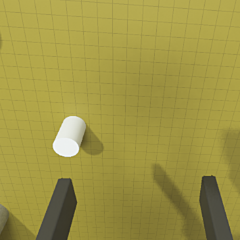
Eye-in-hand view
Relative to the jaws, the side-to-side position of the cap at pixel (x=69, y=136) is five centimetres to the left.
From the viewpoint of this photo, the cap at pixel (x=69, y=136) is nineteen centimetres away.
